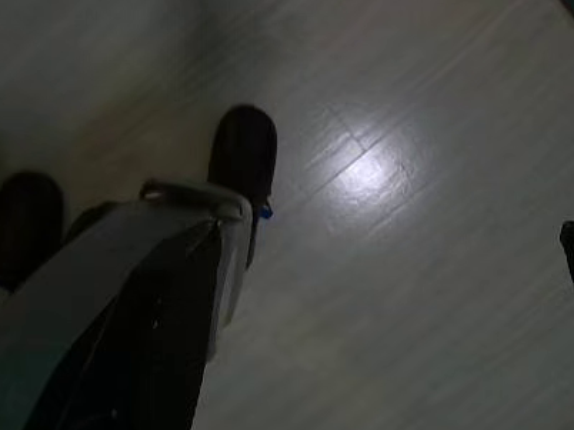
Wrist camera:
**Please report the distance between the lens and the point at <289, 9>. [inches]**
24.0

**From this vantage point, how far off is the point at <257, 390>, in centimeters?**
71.5

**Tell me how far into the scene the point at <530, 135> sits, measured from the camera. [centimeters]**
62.6

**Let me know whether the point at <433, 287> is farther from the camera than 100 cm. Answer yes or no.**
no

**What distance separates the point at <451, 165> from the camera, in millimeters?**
641

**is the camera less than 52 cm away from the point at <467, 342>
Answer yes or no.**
no

